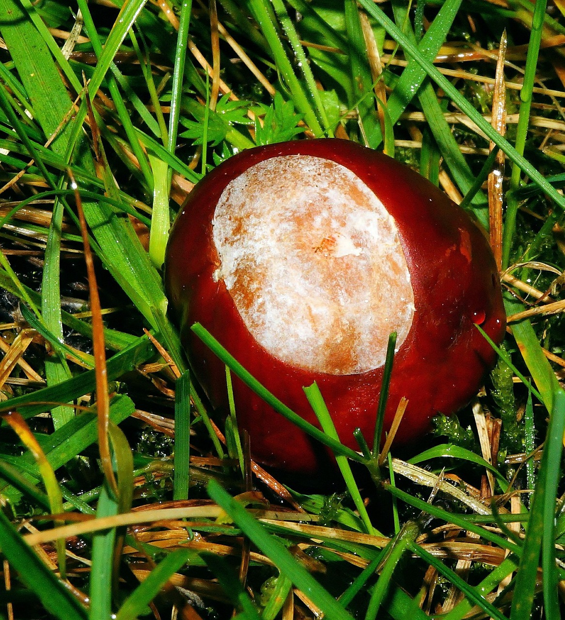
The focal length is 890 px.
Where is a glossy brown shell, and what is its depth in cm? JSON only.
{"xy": [418, 360], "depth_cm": 8.7}
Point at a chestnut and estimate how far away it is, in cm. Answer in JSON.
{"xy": [332, 292], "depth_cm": 8.4}
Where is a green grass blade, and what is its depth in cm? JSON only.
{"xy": [54, 309], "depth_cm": 10.0}
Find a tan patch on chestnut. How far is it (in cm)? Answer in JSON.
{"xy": [312, 265], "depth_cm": 8.5}
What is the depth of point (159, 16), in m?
0.11
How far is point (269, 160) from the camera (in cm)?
9.1
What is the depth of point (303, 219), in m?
0.09
